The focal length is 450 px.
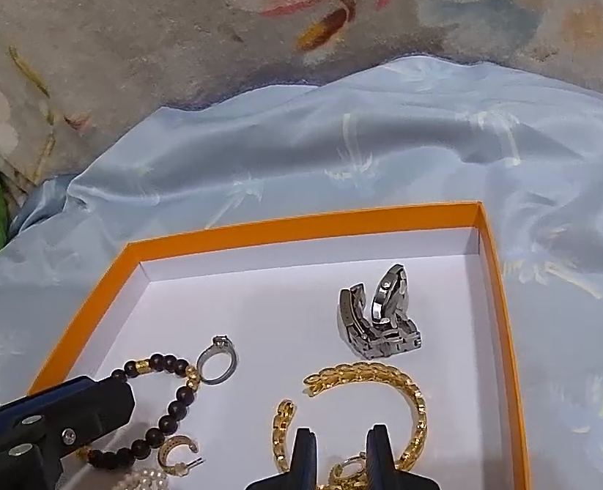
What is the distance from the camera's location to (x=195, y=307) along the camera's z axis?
246 mm

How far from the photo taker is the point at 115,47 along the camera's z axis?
350 millimetres

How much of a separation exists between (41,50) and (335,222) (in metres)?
0.343

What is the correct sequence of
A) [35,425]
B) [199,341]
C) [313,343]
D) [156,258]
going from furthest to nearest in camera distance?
[156,258]
[199,341]
[313,343]
[35,425]

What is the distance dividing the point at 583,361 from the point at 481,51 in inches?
9.36

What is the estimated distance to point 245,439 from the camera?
0.546 ft

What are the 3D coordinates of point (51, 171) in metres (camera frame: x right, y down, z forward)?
(-0.286, -0.096, 0.462)

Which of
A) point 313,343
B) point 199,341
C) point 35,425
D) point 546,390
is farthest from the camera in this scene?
point 199,341

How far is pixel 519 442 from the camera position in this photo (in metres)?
0.107

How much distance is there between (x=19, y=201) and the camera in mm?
496

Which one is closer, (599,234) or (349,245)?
(599,234)

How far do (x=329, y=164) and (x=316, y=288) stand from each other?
8.8 centimetres

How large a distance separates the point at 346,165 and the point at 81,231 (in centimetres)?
22.3

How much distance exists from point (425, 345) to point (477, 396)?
34 mm

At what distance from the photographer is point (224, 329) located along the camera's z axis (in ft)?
0.735

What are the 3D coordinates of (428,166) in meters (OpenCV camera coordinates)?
(0.070, -0.046, 0.246)

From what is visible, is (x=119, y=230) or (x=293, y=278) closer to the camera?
(x=293, y=278)

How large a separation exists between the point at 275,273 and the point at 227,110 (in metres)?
0.151

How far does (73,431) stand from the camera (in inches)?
4.81

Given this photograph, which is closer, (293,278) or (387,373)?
(387,373)

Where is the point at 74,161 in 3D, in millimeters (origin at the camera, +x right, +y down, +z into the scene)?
(-246, -100, 445)

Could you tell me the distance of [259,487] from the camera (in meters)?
0.088

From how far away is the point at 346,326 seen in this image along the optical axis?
0.195 m
